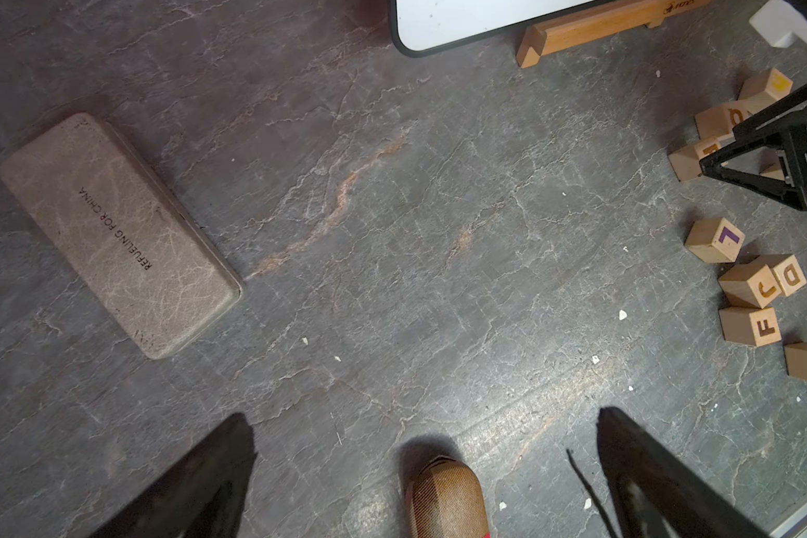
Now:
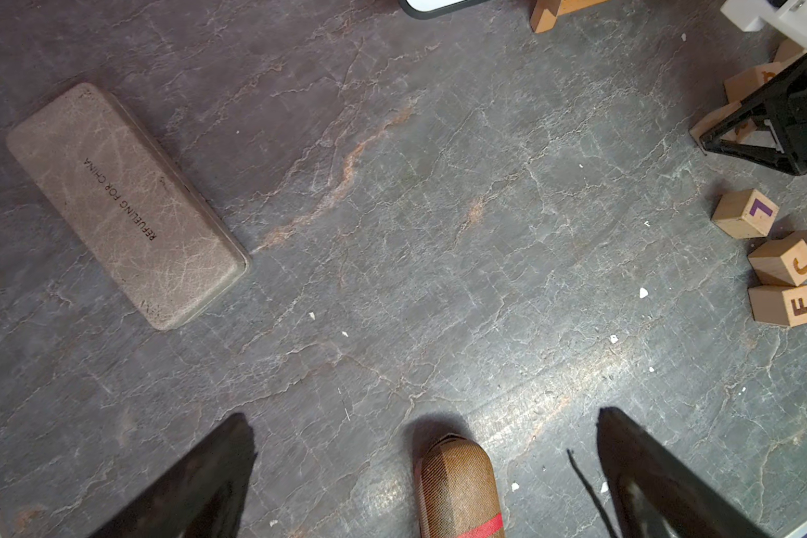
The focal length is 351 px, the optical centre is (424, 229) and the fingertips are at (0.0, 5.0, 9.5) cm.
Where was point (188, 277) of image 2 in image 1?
[183, 306]
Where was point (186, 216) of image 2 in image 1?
[181, 246]
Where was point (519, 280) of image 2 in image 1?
[506, 303]
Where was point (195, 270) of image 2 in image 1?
[191, 299]
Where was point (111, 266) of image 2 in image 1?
[105, 295]
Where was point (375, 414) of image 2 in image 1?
[367, 438]
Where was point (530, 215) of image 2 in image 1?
[516, 241]
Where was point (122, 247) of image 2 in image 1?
[116, 277]
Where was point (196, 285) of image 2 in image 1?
[191, 314]
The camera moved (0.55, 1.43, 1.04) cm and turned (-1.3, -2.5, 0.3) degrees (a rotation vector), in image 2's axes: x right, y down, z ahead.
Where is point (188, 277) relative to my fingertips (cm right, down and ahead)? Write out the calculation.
Match in image 1: (183, 306)
Lens distortion: small, but non-square pixels can throw off triangulation
Depth by eye ≈ 23.5 cm
Right of the camera ≈ -15.9 cm
Down from the camera ≈ 3.0 cm
From the fingertips = (right, down, depth) - fingertips = (-15.9, 3.0, 23.5) - (0.0, 5.0, 9.5) = (-15.9, -2.0, 14.0) cm
Between the fingers? no
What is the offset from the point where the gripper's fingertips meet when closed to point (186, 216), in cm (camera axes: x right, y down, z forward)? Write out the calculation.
Match in image 1: (181, 246)
Lens distortion: small, but non-square pixels can throw off triangulation
Depth by eye ≈ 23.9 cm
Right of the camera = (x - centre x) × depth / focal length = (186 - 424) × 23.9 / 351 = -16.2 cm
Down from the camera = (y - centre y) × depth / focal length = (216 - 229) × 23.9 / 351 = -0.9 cm
From the fingertips = (right, down, depth) - fingertips = (-16.2, -0.9, 23.9) - (0.0, 5.0, 9.5) = (-16.2, -5.9, 14.4) cm
Between the fingers? no
